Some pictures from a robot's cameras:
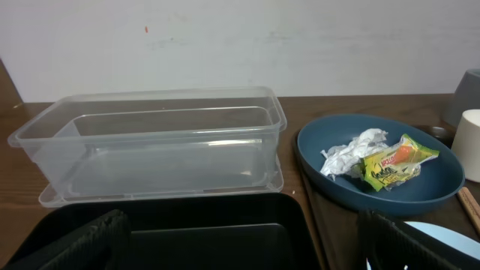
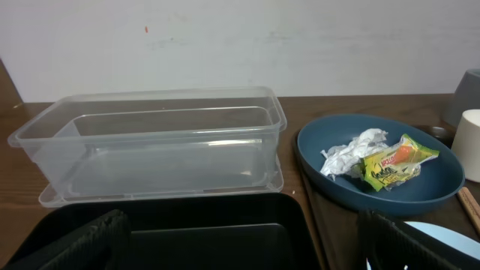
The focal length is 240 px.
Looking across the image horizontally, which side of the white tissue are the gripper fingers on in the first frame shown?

left

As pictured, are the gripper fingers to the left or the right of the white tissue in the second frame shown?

left

